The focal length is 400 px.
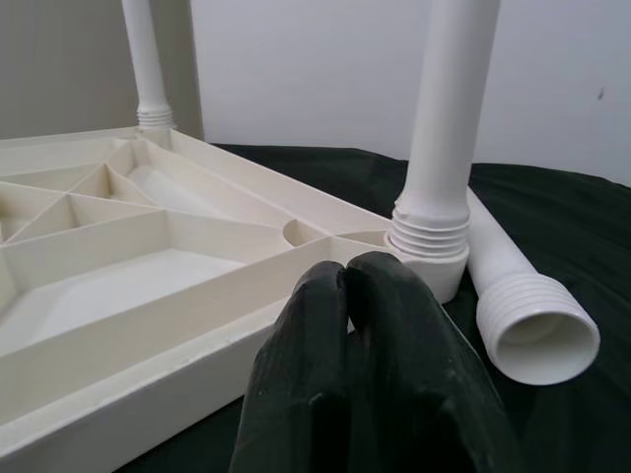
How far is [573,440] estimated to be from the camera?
0.432 feet

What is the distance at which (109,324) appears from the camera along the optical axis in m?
0.144

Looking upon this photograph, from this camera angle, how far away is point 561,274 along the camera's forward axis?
24.4cm

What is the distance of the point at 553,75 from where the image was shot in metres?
0.397

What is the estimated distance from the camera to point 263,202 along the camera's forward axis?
25.2cm

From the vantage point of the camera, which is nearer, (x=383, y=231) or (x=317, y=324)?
(x=317, y=324)

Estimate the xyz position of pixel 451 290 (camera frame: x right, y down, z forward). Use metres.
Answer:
(0.063, 0.028, 0.187)

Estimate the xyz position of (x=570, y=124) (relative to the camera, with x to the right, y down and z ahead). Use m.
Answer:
(0.259, -0.108, 0.405)

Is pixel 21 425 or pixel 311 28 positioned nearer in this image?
pixel 21 425

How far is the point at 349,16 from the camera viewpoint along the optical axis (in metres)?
0.454

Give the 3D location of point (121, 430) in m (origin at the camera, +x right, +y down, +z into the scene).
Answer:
(-0.053, 0.054, 0.108)

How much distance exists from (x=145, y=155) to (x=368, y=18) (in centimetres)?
28.7

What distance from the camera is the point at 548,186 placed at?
389 mm

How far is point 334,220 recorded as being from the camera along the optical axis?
8.67 inches

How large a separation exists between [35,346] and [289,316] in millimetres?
107

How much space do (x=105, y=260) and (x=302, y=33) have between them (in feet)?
1.229

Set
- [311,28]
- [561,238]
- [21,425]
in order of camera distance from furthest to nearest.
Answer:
[311,28] > [561,238] > [21,425]

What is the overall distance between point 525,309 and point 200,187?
0.228 meters

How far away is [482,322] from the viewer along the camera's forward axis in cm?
16.3

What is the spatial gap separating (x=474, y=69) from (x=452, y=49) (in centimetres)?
1.1

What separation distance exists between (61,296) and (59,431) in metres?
0.131

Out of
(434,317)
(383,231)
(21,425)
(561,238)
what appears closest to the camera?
(434,317)

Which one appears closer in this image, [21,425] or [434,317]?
[434,317]
